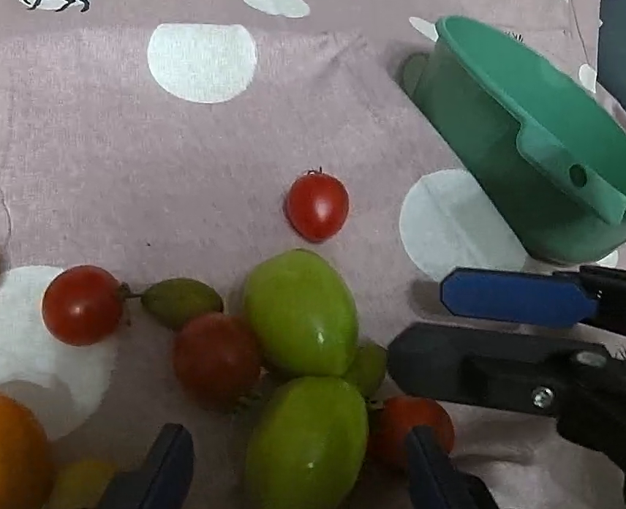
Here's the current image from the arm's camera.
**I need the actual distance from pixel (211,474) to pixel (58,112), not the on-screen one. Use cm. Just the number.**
19.1

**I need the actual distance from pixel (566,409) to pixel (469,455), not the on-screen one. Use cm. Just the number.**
7.2

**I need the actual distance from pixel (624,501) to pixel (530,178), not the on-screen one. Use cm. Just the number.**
18.6

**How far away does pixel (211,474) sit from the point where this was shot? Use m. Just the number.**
0.130

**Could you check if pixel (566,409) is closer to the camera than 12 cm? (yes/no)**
Yes.

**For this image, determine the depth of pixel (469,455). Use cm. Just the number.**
14.2

